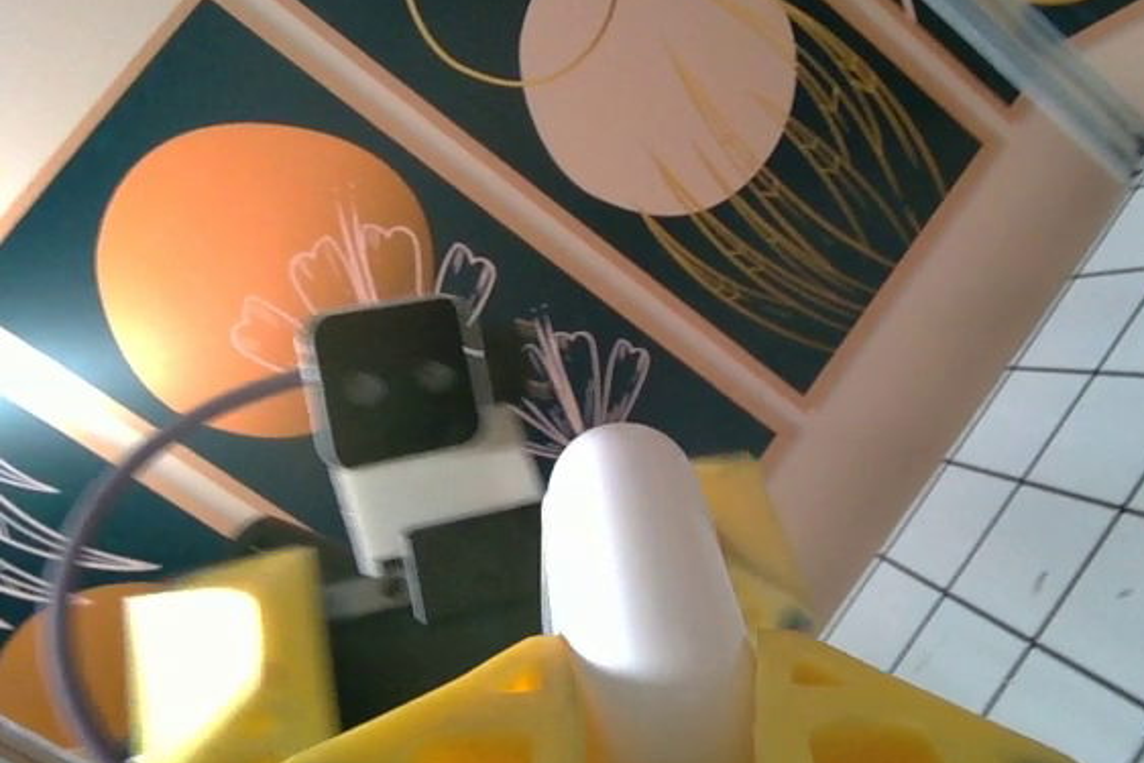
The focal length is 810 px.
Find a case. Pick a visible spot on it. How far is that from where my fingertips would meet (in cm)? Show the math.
Where the fingertips would meet: at (668, 685), depth ≈ 9.3 cm
Case: at (638, 635), depth ≈ 8.3 cm
Forward = object depth - fingertip depth = 8.3 - 9.3 = -1.0 cm
Right of the fingertips ≈ -0.3 cm
Down from the fingertips ≈ -0.9 cm
Straight-line distance = √(forward² + right² + down²) = √((-1.0)² + (-0.3)² + (-0.9)²) = 1.4 cm
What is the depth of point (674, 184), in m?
0.727
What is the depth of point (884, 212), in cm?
76.5
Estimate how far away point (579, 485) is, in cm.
10.6
